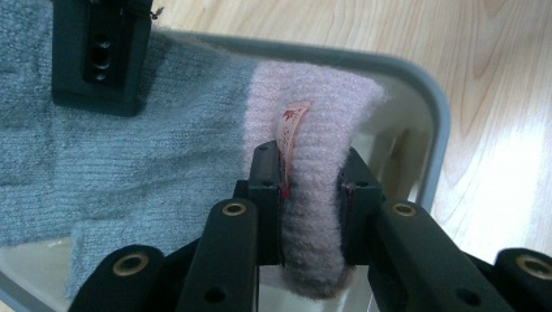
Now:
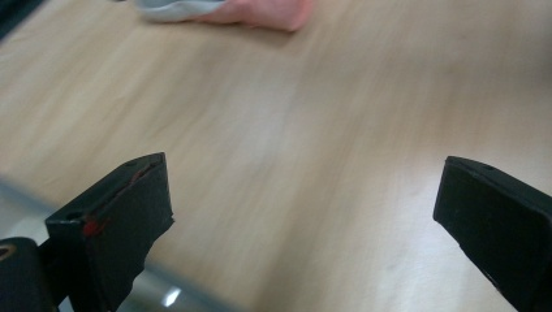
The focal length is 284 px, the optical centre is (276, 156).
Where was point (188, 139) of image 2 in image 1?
[270, 20]
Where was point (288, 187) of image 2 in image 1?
[368, 34]
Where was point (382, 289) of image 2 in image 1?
[471, 90]
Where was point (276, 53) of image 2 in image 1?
out of view
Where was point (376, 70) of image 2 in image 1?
out of view
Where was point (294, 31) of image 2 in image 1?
out of view
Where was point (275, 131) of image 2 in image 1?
out of view
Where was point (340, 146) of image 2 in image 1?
out of view
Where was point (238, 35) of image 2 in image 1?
out of view
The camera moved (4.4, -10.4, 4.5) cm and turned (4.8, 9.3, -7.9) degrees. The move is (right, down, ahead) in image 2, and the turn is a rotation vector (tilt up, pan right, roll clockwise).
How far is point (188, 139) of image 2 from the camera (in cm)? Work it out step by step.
Same point in image 1: (270, 20)
Lens distortion: small
With the camera's turn undone = (270, 20) rotated by (-4.8, -9.3, 7.9) degrees = (241, 44)
Shift in y = 44 − 139 = -95 px
Pixels from centre = 44 − 156 = -112 px
Depth = (focal length × move down − pixels from centre × move ahead) ÷ shift = (284 × (-10.4) − (-112) × 4.5) ÷ (-95) = (-2953.6 − (-504)) ÷ (-95) = -2449.6 ÷ (-95) = 25.8 cm
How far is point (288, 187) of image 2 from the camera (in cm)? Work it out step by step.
Same point in image 1: (368, 34)
Lens distortion: small
With the camera's turn undone = (368, 34) rotated by (-4.8, -9.3, 7.9) degrees = (330, 75)
Shift in y = 75 − 187 = -112 px
Pixels from centre = 75 − 156 = -81 px
Depth = (focal length × move down − pixels from centre × move ahead) ÷ shift = (284 × (-10.4) − (-81) × 4.5) ÷ (-112) = (-2953.6 − (-364.5)) ÷ (-112) = -2589.1 ÷ (-112) = 23.1 cm
